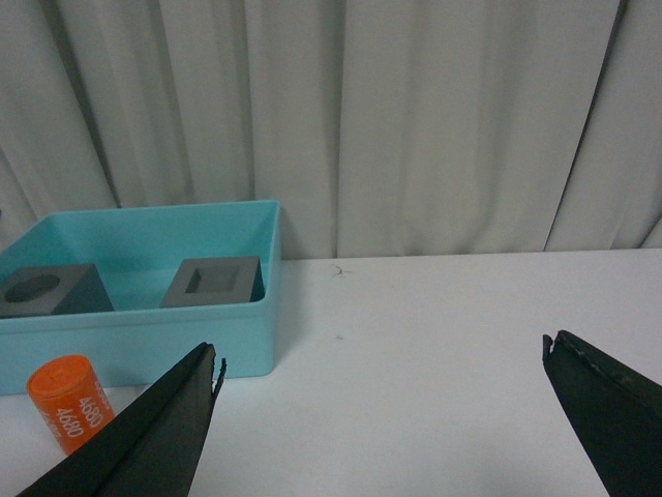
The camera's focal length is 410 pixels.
1. Which direction of camera yaw, left or right, would take the box @ x=146, y=331 farther from the middle of the image?
right
2. Would tapping the box @ x=146, y=331 from the left move it closer to the middle of the image?
yes
